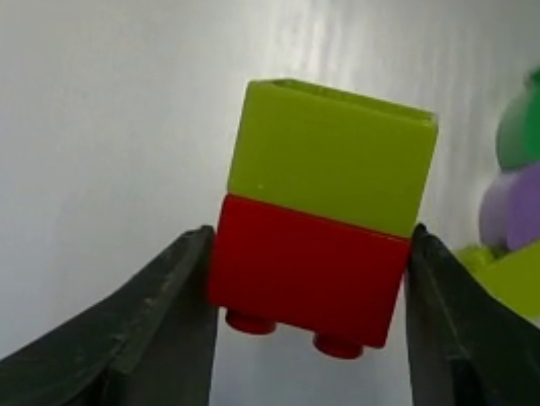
Toward which side of the frame must the green brick seen at [331, 153] be moved to get to the purple brick seen at [534, 201]? Say left or right. Answer: Right
On the screen, which way vertically is the red lego seen at [295, 268] from the green brick seen at [331, 153]? Up or down? Answer: Down
Seen from the camera, does the green brick seen at [331, 153] have to move closer or farther to get over to the purple brick seen at [534, 201]? Answer: Farther
If the red lego seen at [295, 268] were picked up and set down at the purple brick seen at [534, 201], which way would it have moved across the image: left or right? Answer: Right
does moving the purple brick seen at [534, 201] to the red lego seen at [295, 268] mean bringing it closer to the camera or farther from the camera? Answer: Closer
